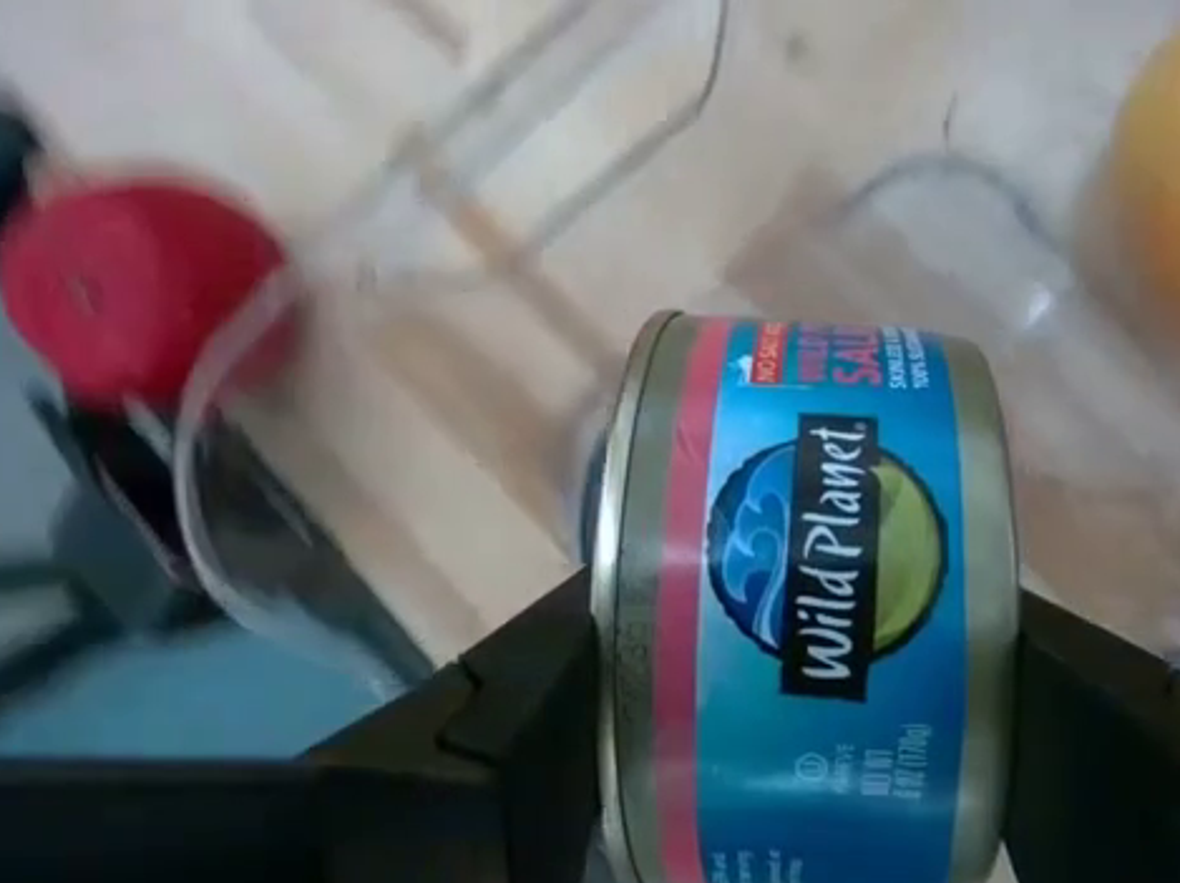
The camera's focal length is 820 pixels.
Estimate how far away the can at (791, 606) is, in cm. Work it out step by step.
True size: about 4.4 cm
Edge pixels: (595, 606), (1017, 606)
Apparent size = 1017 - 595 = 422 px
Depth = focal length * true size / apparent size = 820 * 4.4 / 422 = 8.5 cm
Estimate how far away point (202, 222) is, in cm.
21.7
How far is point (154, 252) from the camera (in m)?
0.206
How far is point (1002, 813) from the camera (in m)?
0.085
